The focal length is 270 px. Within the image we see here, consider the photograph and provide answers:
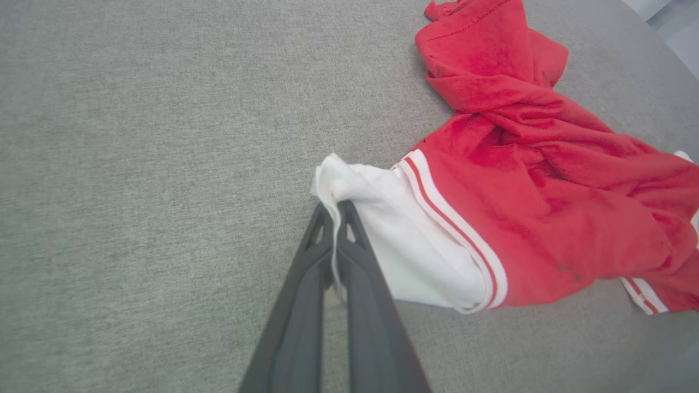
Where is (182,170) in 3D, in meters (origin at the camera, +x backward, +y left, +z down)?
(-0.159, 0.099, -0.010)

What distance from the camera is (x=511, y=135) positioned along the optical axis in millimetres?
185

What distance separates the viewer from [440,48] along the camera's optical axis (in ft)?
0.676

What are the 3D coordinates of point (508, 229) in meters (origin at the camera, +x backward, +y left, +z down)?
(-0.149, -0.091, 0.024)

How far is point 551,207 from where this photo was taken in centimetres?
16.7

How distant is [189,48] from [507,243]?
0.250 metres

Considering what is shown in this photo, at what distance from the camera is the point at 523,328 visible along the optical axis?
0.551ft

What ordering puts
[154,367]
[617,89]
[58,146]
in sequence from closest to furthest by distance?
[154,367], [58,146], [617,89]

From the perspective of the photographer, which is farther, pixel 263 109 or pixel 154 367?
pixel 263 109

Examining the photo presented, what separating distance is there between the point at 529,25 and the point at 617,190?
21.1 centimetres

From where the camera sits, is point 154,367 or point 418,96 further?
point 418,96

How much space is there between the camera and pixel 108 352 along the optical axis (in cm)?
12.5

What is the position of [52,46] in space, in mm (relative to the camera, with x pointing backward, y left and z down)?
(-179, 213, -102)

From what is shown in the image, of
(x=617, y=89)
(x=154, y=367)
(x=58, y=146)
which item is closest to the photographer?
(x=154, y=367)

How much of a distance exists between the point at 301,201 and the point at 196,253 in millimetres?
64

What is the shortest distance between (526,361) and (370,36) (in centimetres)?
26.8

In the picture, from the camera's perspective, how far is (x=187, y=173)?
0.159 meters

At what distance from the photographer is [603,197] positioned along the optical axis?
16.8 centimetres

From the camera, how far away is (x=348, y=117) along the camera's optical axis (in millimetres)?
193

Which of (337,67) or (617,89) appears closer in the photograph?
(337,67)

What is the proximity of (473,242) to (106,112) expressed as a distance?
233mm

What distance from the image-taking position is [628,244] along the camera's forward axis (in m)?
0.148

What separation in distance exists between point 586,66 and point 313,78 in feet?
0.987
